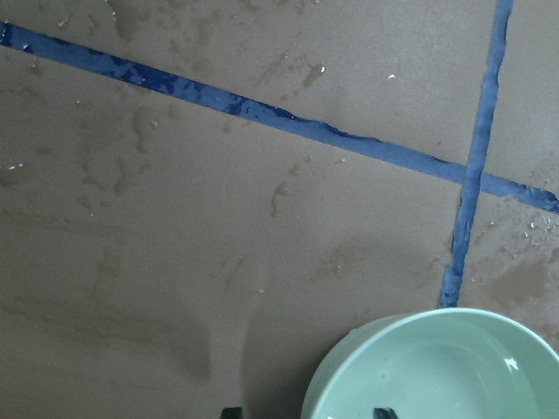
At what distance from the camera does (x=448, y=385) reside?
0.620 feet

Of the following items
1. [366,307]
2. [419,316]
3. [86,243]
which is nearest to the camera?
[419,316]

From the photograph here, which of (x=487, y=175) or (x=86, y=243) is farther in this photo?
(x=487, y=175)

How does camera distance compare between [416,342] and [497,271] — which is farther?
[497,271]

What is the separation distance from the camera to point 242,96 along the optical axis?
0.189 meters

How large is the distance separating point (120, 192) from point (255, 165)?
6.0 centimetres

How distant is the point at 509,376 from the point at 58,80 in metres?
0.238

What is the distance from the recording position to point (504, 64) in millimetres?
215

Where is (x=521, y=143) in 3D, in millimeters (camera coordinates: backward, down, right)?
(-214, -36, 127)

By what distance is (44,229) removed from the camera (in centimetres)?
17.0

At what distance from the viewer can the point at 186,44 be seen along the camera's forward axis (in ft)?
0.608

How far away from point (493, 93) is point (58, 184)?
216 millimetres

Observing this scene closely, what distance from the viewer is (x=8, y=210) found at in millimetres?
168

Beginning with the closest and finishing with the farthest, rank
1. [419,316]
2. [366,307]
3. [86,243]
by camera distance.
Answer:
[419,316]
[86,243]
[366,307]

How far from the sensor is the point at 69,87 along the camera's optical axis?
175 millimetres

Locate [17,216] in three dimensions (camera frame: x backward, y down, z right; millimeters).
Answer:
(-168, 2, -109)

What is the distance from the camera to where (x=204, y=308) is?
0.180 meters

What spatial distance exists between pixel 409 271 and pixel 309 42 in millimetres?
121

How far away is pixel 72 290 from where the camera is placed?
0.171 metres

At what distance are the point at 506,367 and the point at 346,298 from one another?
7.7 cm

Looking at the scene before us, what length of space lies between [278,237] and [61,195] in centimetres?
9.5

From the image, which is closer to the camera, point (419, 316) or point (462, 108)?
point (419, 316)

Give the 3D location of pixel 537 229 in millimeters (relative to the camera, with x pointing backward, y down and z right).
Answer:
(-213, 9, 135)
